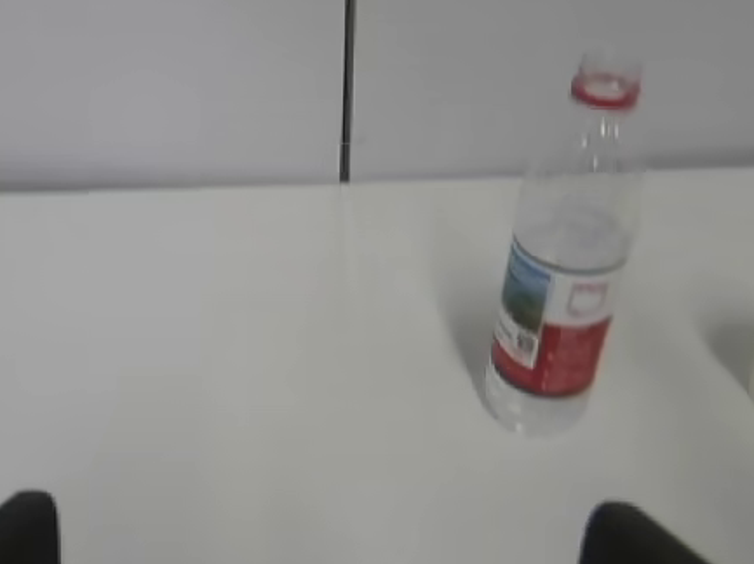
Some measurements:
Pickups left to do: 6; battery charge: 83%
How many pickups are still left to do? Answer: 6 pickups
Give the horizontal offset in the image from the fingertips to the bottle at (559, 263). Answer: 0.124 metres right
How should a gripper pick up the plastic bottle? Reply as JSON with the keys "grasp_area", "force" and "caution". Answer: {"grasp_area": "around the labelled middle of the body", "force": "gentle", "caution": "thin plastic can crumple, so keep it upright and avoid squeezing hard"}
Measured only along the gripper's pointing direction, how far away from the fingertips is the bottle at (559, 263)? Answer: Approx. 0.321 metres
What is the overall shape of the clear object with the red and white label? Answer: Cylindrical with a narrow neck
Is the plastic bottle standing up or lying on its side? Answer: Standing upright
